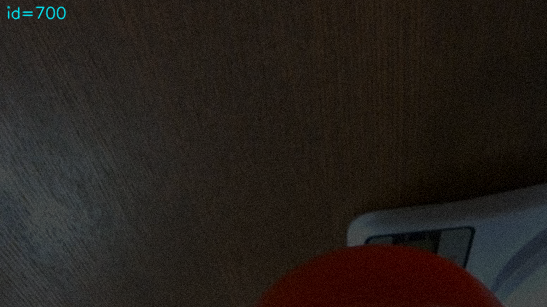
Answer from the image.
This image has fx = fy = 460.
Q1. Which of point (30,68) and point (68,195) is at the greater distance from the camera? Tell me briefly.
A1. The more distant is point (68,195).

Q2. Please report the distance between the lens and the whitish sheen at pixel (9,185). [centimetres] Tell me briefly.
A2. Maybe 19.8 centimeters.

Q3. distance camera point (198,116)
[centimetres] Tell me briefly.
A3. It's about 19.5 centimeters away.

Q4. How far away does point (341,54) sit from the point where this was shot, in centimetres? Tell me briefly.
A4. It's about 19.1 centimeters away.

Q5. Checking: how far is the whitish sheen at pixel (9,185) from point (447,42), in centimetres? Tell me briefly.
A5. They're about 20.0 centimeters apart.

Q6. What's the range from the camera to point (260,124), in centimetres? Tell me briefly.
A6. The depth is 20.4 centimeters.

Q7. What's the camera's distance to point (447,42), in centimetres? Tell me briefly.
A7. Close to 19.7 centimeters.

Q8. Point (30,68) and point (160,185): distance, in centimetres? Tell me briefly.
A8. 7.4 centimeters

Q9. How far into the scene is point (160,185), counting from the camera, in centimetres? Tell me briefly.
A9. 21.3 centimeters, roughly.

